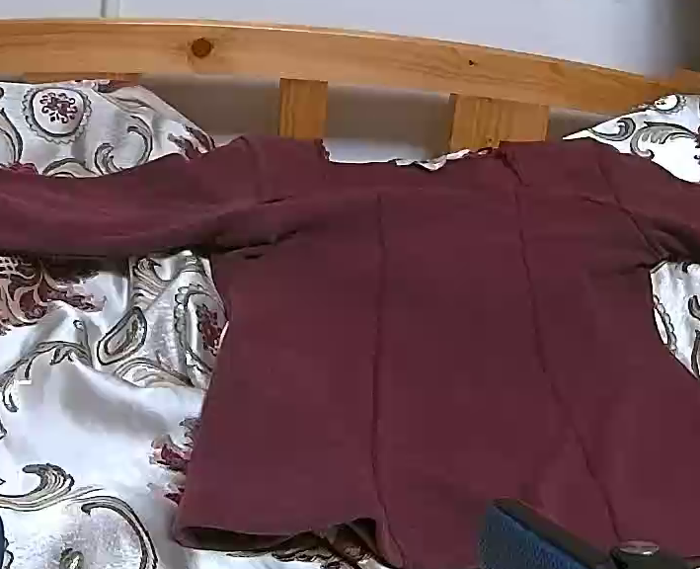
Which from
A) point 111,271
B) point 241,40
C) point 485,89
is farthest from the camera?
point 485,89

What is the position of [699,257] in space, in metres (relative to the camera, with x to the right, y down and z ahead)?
(0.313, -0.027, 0.609)

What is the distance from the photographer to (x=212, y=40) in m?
0.699

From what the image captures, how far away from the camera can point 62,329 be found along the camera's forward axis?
423mm

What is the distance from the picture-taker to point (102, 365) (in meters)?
0.441

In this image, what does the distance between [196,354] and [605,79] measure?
614 millimetres

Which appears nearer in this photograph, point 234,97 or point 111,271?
point 111,271

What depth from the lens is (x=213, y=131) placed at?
2.442 feet

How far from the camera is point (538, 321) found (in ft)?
1.783

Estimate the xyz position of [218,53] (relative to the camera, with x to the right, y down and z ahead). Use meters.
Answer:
(-0.125, -0.230, 0.705)

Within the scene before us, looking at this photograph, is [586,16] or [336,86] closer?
[336,86]

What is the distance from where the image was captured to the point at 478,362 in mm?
497

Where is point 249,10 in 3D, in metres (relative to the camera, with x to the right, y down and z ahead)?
(-0.102, -0.297, 0.759)

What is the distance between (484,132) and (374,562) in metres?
0.584

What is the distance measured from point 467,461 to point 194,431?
15.1 centimetres

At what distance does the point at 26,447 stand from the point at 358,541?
0.175 meters

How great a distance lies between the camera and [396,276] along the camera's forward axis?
0.574 meters

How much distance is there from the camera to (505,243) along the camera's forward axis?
61.5 centimetres

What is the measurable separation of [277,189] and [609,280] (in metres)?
0.295

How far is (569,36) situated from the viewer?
2.824ft

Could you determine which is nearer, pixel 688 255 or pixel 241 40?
pixel 688 255

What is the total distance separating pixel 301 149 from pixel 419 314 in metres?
0.264

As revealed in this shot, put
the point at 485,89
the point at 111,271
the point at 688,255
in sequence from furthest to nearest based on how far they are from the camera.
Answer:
1. the point at 485,89
2. the point at 688,255
3. the point at 111,271
